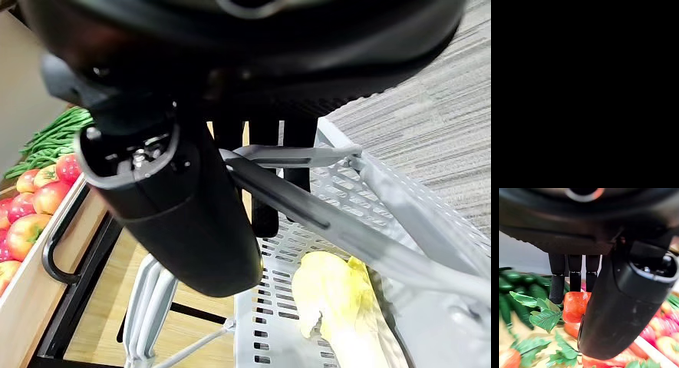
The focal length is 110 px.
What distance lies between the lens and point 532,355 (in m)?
0.186

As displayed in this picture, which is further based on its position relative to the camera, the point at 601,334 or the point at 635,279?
the point at 601,334

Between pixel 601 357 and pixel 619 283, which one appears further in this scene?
pixel 601 357

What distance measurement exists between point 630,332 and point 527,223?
72mm

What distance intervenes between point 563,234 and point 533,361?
220mm

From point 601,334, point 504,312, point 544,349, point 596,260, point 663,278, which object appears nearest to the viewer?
point 663,278

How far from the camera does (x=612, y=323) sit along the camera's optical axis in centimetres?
6.1

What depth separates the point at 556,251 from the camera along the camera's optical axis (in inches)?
3.13

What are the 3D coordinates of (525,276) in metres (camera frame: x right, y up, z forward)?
(-0.223, 0.003, 0.389)

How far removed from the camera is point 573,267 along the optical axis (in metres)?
0.146

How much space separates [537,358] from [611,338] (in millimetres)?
185

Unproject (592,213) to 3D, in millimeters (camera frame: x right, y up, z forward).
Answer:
(1, 23, 43)

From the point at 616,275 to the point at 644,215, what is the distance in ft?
0.078

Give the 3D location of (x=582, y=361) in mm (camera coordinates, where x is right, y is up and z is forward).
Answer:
(-12, -147, 193)

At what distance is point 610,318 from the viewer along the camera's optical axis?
6.0 centimetres

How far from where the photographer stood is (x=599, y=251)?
7.2 cm

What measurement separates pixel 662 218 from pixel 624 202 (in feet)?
0.051

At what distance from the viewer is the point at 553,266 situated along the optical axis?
5.45 inches

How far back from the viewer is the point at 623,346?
70 millimetres

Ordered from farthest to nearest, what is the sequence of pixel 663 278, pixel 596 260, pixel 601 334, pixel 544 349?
pixel 544 349 > pixel 596 260 > pixel 601 334 > pixel 663 278

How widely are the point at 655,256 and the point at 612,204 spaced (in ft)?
0.097

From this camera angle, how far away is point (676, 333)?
0.292 m

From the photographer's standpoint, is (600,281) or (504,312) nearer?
(600,281)
